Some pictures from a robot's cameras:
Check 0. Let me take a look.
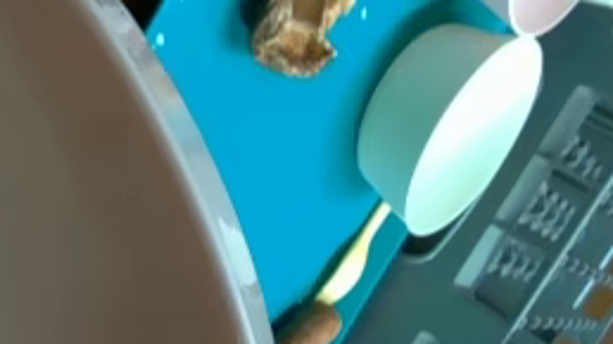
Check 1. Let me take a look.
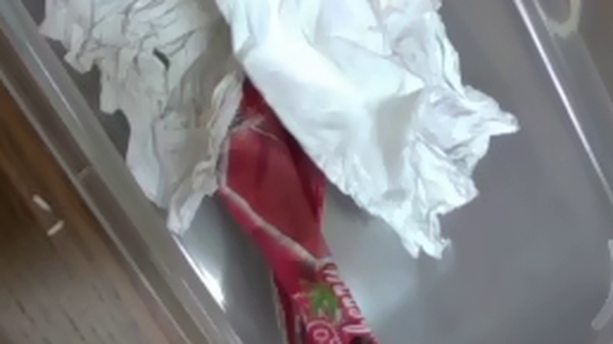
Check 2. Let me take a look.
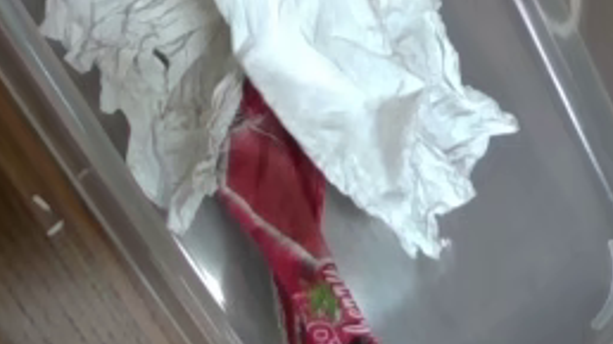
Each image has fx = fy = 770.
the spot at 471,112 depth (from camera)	10.9 inches
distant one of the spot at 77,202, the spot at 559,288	The spot at 559,288
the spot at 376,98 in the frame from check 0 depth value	15.6 inches
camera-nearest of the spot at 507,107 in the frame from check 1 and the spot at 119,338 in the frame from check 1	The spot at 119,338 in the frame from check 1
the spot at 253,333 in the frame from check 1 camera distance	10.6 inches
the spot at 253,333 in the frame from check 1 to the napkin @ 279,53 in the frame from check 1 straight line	4.0 inches
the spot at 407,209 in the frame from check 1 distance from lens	9.6 inches
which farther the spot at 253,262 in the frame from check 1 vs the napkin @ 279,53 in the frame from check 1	The spot at 253,262 in the frame from check 1
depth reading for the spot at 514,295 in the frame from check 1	12.4 inches
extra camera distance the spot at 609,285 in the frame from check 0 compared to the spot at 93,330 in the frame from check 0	31.7 inches
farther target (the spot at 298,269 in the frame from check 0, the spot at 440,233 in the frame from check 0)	The spot at 440,233 in the frame from check 0
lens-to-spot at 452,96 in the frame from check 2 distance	10.8 inches
